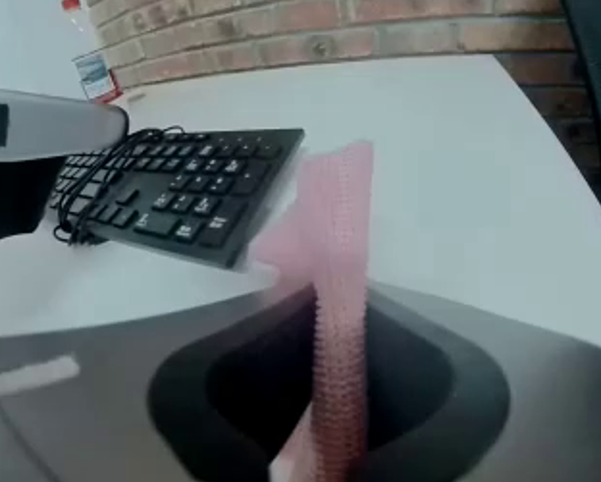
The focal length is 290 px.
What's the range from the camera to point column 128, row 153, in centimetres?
Around 25.8 cm.
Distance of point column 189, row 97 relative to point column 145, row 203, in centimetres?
My estimate is 34.5 cm.
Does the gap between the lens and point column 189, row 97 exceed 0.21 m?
yes
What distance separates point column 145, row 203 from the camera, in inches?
Around 7.9 in.
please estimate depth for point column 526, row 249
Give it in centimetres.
Somewhere near 12.8 cm.
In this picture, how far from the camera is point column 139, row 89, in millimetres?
Maybe 613 mm.
